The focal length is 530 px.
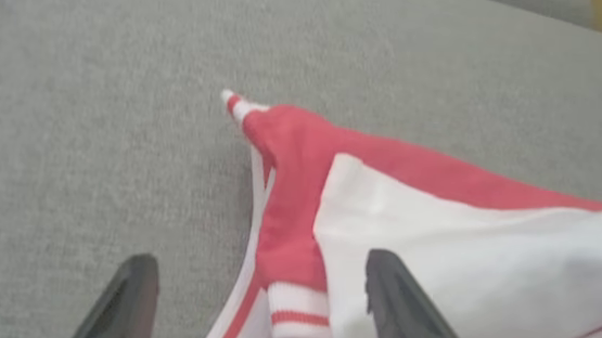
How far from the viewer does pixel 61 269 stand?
0.153 meters

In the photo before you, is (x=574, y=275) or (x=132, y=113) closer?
(x=574, y=275)

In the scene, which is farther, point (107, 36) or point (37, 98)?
point (107, 36)

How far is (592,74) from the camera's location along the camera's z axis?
37.1 cm

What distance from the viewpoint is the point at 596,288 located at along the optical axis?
0.149m

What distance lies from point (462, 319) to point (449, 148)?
122 millimetres

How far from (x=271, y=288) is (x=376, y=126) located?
0.400ft

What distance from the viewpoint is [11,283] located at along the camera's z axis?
0.476ft

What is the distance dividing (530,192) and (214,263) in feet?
0.431

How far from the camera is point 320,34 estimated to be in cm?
29.4

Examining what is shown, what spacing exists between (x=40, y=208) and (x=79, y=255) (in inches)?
0.86

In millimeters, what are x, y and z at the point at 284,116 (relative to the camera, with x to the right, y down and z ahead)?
(-6, -17, 181)

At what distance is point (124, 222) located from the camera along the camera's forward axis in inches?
6.70

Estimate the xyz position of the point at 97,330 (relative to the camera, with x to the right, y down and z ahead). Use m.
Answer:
(-0.032, 0.025, 0.079)

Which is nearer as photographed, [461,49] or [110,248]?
[110,248]

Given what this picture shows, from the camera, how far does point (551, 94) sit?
32.2cm

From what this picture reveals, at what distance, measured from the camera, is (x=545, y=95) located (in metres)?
0.319
